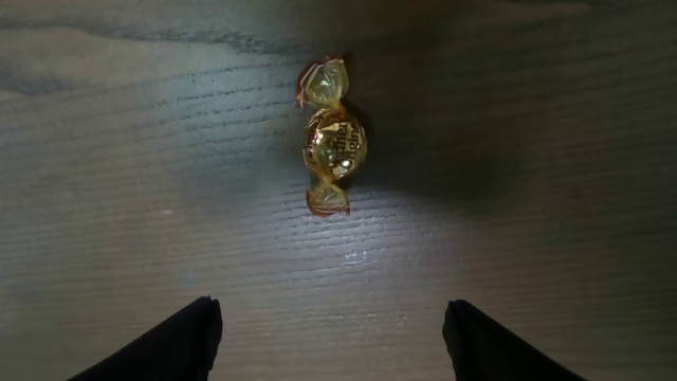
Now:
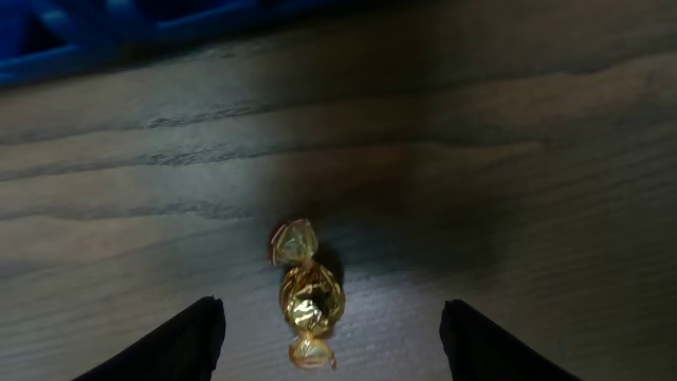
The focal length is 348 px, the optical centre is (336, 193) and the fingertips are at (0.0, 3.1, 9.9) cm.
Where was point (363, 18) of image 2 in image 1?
out of view
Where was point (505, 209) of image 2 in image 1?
[536, 76]
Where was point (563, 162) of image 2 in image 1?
[605, 30]
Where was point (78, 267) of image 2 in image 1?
[105, 90]
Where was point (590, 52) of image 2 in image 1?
out of view
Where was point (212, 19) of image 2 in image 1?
out of view
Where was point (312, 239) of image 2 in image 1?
[343, 79]
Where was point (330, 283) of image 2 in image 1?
[356, 125]
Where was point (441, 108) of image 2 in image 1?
out of view
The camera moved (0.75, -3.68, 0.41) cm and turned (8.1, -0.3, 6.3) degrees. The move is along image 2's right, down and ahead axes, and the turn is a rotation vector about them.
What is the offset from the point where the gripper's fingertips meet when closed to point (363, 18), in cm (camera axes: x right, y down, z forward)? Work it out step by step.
In image 1: out of view, so can't triangulate
Depth ~ 10.5 cm
Right of the camera = (x - centre x) * depth / focal length = (363 - 336) * 10.5 / 348 = 0.8 cm
Down from the camera = (y - centre y) * depth / focal length = (18 - 193) * 10.5 / 348 = -5.3 cm
From the fingertips = (right, down, depth) - fingertips = (0.8, -5.3, 10.5) - (0.0, 3.1, 9.9) = (0.8, -8.4, 0.6) cm
Between the fingers? no
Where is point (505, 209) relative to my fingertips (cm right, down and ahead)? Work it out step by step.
In image 1: (536, 76)
Lens distortion: small
With the camera's turn undone = (536, 76) rotated by (-8.1, 0.3, -6.3) degrees = (519, 108)
Disparity in y = 108 - 209 = -101 px
Pixels from centre = 108 - 193 = -85 px
Depth = (focal length * move down - pixels from centre * move ahead) / disparity = (348 * (-3.68) - (-85) * 0.41) / (-101) = (-1280.64 - (-34.85)) / (-101) = -1245.79 / (-101) = 12.3 cm
Right of the camera = (x - centre x) * depth / focal length = (505 - 336) * 12.3 / 348 = 6.0 cm
Down from the camera = (y - centre y) * depth / focal length = (209 - 193) * 12.3 / 348 = 0.6 cm
From the fingertips = (right, down, depth) - fingertips = (6.0, 0.6, 12.3) - (0.0, 3.1, 9.9) = (6.0, -2.5, 2.4) cm
Between the fingers? no
